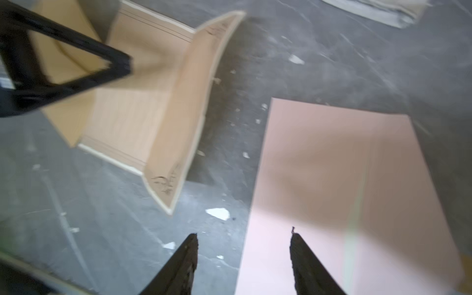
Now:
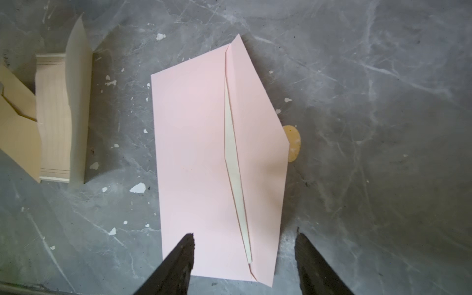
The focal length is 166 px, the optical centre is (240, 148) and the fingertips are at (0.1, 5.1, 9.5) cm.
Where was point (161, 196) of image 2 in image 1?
[250, 234]
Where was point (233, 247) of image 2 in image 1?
out of view
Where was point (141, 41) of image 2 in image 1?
[268, 52]
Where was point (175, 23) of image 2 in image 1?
[320, 55]
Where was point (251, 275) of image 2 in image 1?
out of view
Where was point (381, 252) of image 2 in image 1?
out of view
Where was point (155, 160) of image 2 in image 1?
[251, 193]
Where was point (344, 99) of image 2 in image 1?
out of view
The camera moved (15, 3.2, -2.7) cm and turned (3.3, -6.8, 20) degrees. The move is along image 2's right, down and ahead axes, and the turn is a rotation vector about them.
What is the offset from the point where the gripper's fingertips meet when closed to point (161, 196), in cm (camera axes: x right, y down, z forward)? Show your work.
Match in image 1: (250, 234)
Lens distortion: small
With the camera's turn undone = (250, 234) rotated by (-3.3, 6.8, -20) degrees = (303, 236)
Shift in x = 303 − 161 = 142 px
Pixels from centre = 303 − 240 = 63 px
Depth = (focal length × move right − pixels from centre × move ahead) ÷ shift = (166 × 15 − 63 × (-2.7)) ÷ 142 = (2490 − (-170.1)) ÷ 142 = 2660.1 ÷ 142 = 18.7 cm
Right of the camera ≈ -9.0 cm
Down from the camera ≈ 5.1 cm
From the fingertips = (right, down, depth) − fingertips = (-9.0, 5.1, 18.7) − (0.1, 5.1, 9.5) = (-9.1, 0.0, 9.2) cm
If I closed now, would that point be between the fingertips? no
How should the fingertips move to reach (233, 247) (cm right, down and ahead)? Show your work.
Match in image 1: out of view, so can't triangulate
Depth ≈ 16.1 cm
Right of the camera ≈ -0.8 cm
Down from the camera ≈ 9.0 cm
From the fingertips = (right, down, depth) − fingertips = (-0.8, 9.0, 16.1) − (0.1, 5.1, 9.5) = (-0.9, 3.9, 6.6) cm
If I closed now, would that point be between the fingertips? no
